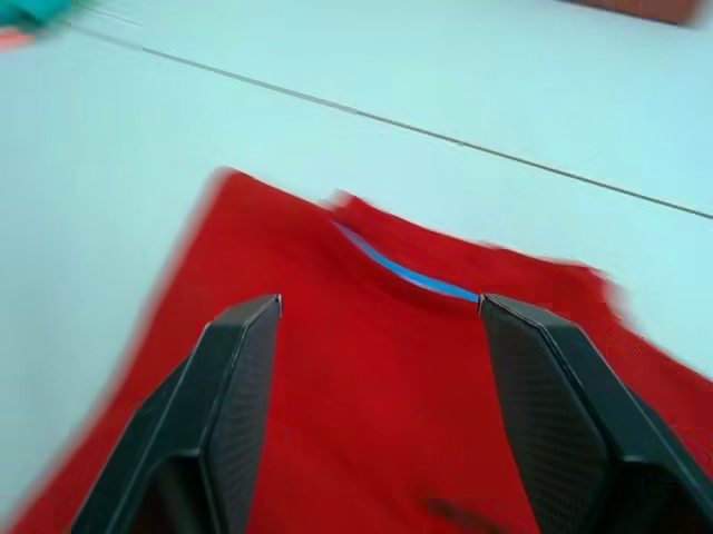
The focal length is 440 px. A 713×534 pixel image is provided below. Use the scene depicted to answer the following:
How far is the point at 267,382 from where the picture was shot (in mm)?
83

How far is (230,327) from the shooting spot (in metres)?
0.075

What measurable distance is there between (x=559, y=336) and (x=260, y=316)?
52mm

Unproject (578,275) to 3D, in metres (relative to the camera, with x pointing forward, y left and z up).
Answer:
(0.217, -0.110, -0.006)

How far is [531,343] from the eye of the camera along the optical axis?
0.241 ft

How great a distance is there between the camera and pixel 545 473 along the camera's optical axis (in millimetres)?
70

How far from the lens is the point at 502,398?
94 mm

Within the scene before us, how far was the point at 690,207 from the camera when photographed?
26.0cm

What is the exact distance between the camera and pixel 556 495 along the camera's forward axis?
0.066 m

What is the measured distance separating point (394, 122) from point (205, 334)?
0.243m

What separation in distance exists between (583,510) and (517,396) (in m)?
0.023

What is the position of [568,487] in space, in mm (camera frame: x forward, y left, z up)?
(63, -31, -32)

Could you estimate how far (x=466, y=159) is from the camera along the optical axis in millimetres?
272

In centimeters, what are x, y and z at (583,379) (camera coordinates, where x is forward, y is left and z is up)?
(6.3, -3.3, -1.7)

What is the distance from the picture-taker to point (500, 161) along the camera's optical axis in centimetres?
27.5
